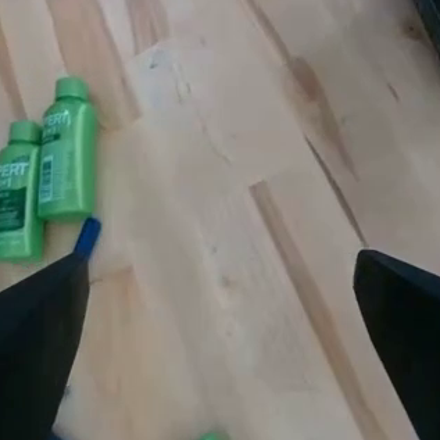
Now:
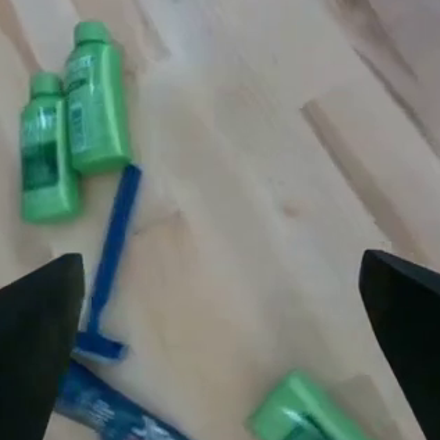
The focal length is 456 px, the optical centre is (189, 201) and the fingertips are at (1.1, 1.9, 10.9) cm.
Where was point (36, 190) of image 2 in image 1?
[2, 233]
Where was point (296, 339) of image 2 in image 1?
[216, 404]
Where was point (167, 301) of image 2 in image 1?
[108, 351]
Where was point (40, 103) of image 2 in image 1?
[16, 150]
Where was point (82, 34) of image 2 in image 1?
[63, 89]
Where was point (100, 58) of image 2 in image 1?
[76, 116]
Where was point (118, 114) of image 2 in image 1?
[86, 170]
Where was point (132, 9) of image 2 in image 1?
[114, 67]
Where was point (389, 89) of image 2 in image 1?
[331, 183]
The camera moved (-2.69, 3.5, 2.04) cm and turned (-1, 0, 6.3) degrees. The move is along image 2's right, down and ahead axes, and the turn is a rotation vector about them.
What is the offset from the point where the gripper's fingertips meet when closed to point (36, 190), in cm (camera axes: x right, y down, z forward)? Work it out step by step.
Same point in image 1: (2, 233)
Lens distortion: small
With the camera's turn undone = (2, 233) rotated by (1, 0, -6.3) degrees = (6, 245)
Shift in y = 245 - 190 = 55 px
Pixels from centre = 245 - 201 = 44 px
Depth = (focal length × move down - pixels from centre × move ahead) / shift = (456 × 3.5 - 44 × 2.04) / 55 = (1596 - 89.76) / 55 = 1506.24 / 55 = 27.4 cm
Right of the camera = (x - centre x) × depth / focal length = (36 - 189) × 27.4 / 456 = -9.2 cm
Down from the camera = (y - centre y) × depth / focal length = (190 - 201) × 27.4 / 456 = -0.7 cm
Offset = (right, down, depth) - fingertips = (-9.2, -0.7, 27.4) - (1.1, 1.9, 10.9) = (-10.3, -2.6, 16.5) cm
Between the fingers? no
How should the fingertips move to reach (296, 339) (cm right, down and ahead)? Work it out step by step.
Same point in image 1: (216, 404)
Lens distortion: small
With the camera's turn undone = (216, 404) rotated by (1, 0, -6.3) degrees = (237, 390)
Shift in x = 237 - 296 = -59 px
Pixels from centre = 237 - 189 = 48 px
Depth = (focal length × move right - pixels from centre × move ahead) / shift = (456 × (-2.69) - 48 × 2.04) / (-59) = (-1226.64 - 97.92) / (-59) = -1324.56 / (-59) = 22.5 cm
Right of the camera = (x - centre x) × depth / focal length = (296 - 189) × 22.5 / 456 = 5.3 cm
Down from the camera = (y - centre y) × depth / focal length = (339 - 201) × 22.5 / 456 = 6.8 cm
Offset = (right, down, depth) - fingertips = (5.3, 6.8, 22.5) - (1.1, 1.9, 10.9) = (4.2, 4.9, 11.6) cm
Between the fingers? no
